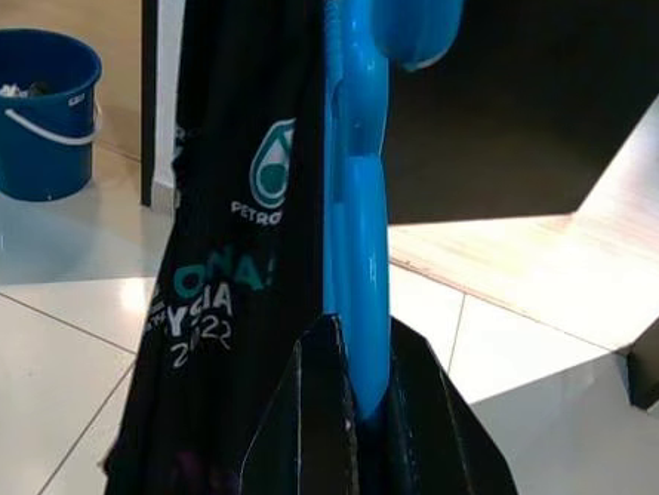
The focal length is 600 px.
how far apart the spot at column 489, row 452 and the blue bucket located at column 30, row 110
=> approximately 120.6 centimeters
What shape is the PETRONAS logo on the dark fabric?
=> It is shaped like a drop.
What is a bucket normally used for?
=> Holding or carrying things, such as water
Would the blue bucket located at column 30, row 110 be more than 50 centimeters from the camera in this shot?
=> yep
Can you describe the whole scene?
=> A black piece of fabric with printed lettering hangs beside a glossy blue object in an indoor space with a shiny tiled floor. A bucket stands on the left, and dark gripper fingers reach in from the bottom. There is a large dark panel at the upper right, next to a lighter patch of floor.
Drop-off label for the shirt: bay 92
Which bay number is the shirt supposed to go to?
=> Bay 92
